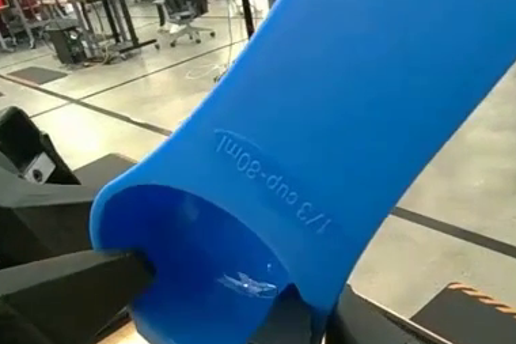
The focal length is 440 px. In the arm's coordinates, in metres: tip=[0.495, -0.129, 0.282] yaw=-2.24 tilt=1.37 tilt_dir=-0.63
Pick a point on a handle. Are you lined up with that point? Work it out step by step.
Handle: at (387, 140)
Where the gripper would land if it went straight down: (317, 308)
Offset right in the image ≈ 0.020 m
Offset up in the image ≈ 0.005 m
Image right, in the arm's axes = (cos(yaw), sin(yaw)) = (cos(-2.24), sin(-2.24)) = (-0.620, -0.784)
Image up, in the arm's axes = (-sin(yaw), cos(yaw)) = (0.784, -0.620)
Move = offset right · image right + offset up · image up = 0.020 · (-0.620, -0.784) + 0.005 · (0.784, -0.620) = (-0.008, -0.019) m
Target = tip + move = (0.495, -0.129) + (-0.008, -0.019) = (0.487, -0.148) m
Length of the move = √((-0.008)² + (-0.019)²) = 0.021 m
Lined up (within 0.02 m)? 0.021 ≥ 0.02, so no
